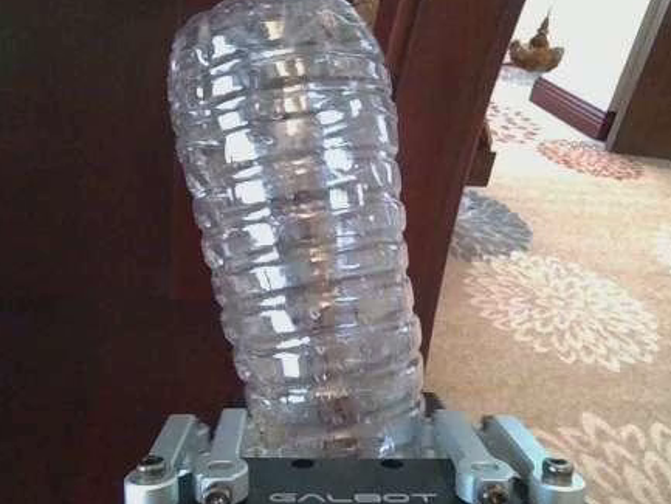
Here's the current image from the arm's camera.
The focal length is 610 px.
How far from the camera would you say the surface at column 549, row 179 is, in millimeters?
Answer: I'd estimate 1588 millimeters.
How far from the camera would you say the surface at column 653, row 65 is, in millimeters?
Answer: I'd estimate 1742 millimeters.
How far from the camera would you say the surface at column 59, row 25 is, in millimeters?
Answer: I'd estimate 604 millimeters.
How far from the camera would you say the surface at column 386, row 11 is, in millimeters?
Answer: I'd estimate 326 millimeters.
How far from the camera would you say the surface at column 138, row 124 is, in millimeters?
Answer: I'd estimate 670 millimeters.
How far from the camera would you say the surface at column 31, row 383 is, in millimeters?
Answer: I'd estimate 624 millimeters.
